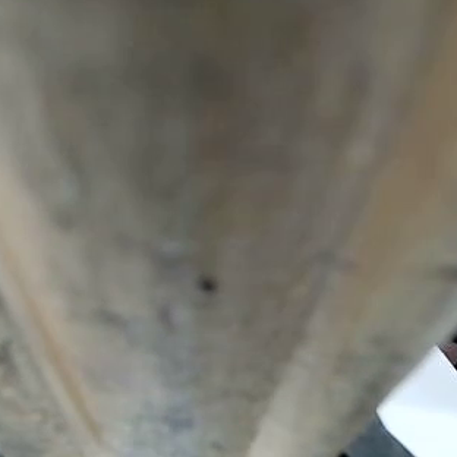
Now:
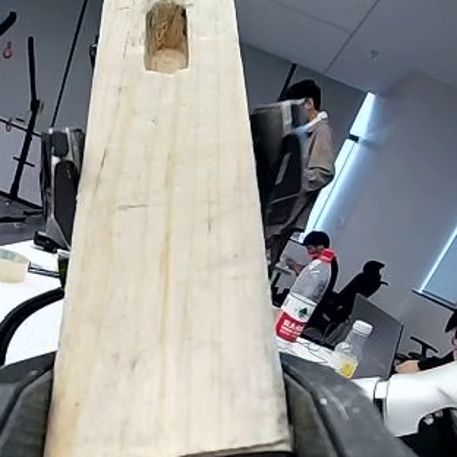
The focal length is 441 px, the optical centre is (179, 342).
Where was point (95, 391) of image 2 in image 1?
moved
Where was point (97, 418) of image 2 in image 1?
moved
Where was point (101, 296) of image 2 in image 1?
moved
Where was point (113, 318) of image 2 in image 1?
moved
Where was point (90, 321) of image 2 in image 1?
moved
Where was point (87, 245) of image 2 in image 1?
moved
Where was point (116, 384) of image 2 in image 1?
moved
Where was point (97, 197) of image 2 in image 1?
moved
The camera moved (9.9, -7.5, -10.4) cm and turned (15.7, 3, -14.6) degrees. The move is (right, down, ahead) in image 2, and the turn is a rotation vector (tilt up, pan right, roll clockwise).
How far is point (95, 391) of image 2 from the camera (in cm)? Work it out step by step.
In image 1: it moved, so can't triangulate
Depth by eye ≈ 8.0 cm
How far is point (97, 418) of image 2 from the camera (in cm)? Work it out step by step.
In image 1: it moved, so can't triangulate
Depth by eye ≈ 7.7 cm
